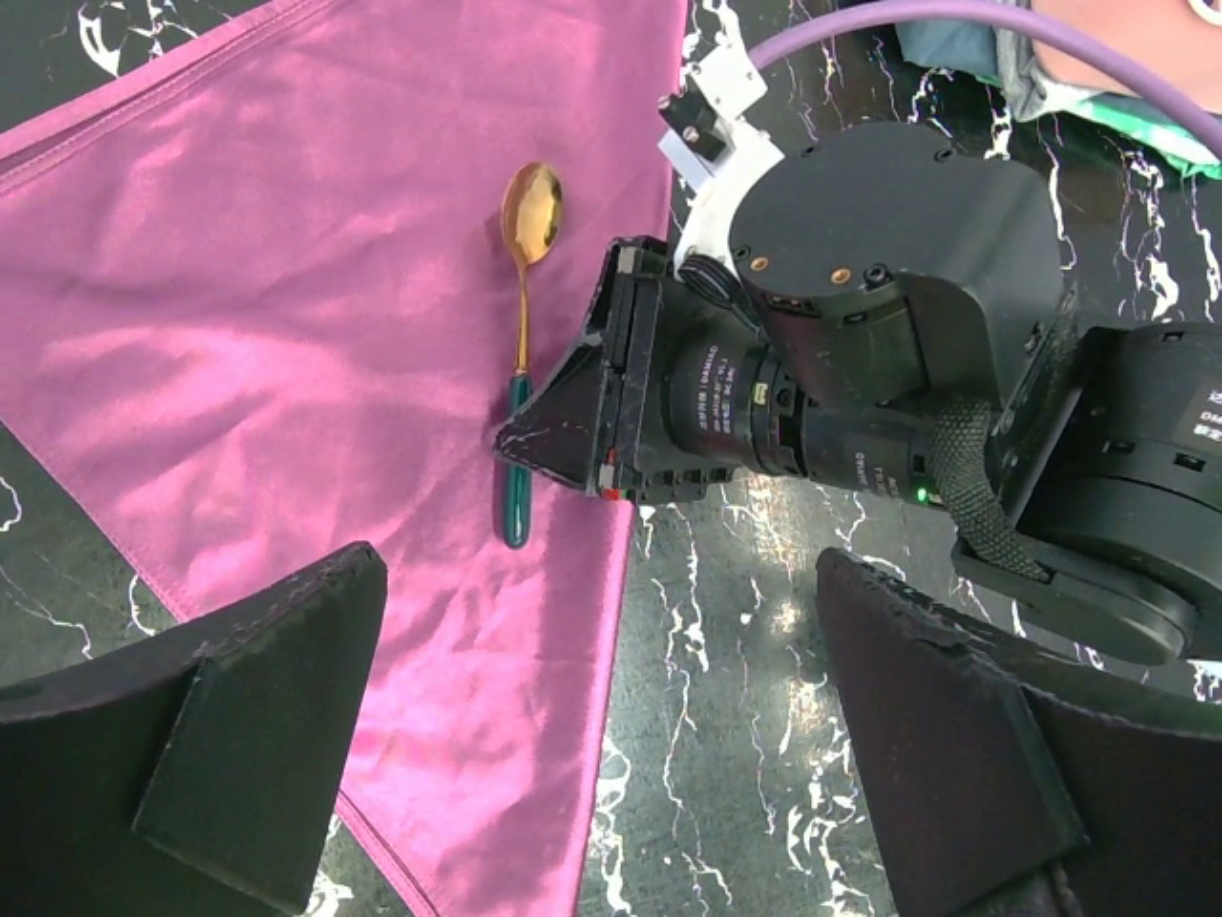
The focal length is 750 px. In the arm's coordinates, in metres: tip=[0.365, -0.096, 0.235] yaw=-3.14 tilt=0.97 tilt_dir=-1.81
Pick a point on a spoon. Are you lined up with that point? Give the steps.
Spoon: at (531, 209)
Going straight down, the gripper lands at: (457, 532)
Offset right in the image ≈ 0.029 m
Offset up in the image ≈ 0.156 m
Image right, in the arm's axes = (cos(yaw), sin(yaw)) = (cos(-3.14), sin(-3.14)) = (-1.000, -0.002)
Image up, in the arm's axes = (-sin(yaw), cos(yaw)) = (0.002, -1.000)
Move = offset right * image right + offset up * image up = 0.029 * (-1.000, -0.002) + 0.156 * (0.002, -1.000) = (-0.029, -0.156) m
New position = tip + move = (0.365, -0.096) + (-0.029, -0.156) = (0.336, -0.252) m
Distance to move = sqrt((-0.029)^2 + (-0.156)^2) = 0.159 m
Lined up (within 0.02 m)? 0.159 >= 0.02, so no
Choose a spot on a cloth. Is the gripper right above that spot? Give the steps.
Cloth: at (260, 285)
Going straight down, the gripper lands at: (457, 532)
Offset right in the image ≈ -0.092 m
Offset up in the image ≈ 0.110 m
Image right, in the arm's axes = (cos(yaw), sin(yaw)) = (cos(-3.14), sin(-3.14)) = (-1.000, -0.002)
Image up, in the arm's axes = (-sin(yaw), cos(yaw)) = (0.002, -1.000)
Move = offset right * image right + offset up * image up = -0.092 * (-1.000, -0.002) + 0.110 * (0.002, -1.000) = (0.092, -0.110) m
New position = tip + move = (0.365, -0.096) + (0.092, -0.110) = (0.457, -0.206) m
Distance to move = sqrt(0.092^2 + (-0.110)^2) = 0.143 m
Lined up (within 0.02 m)? 0.143 >= 0.02, so no
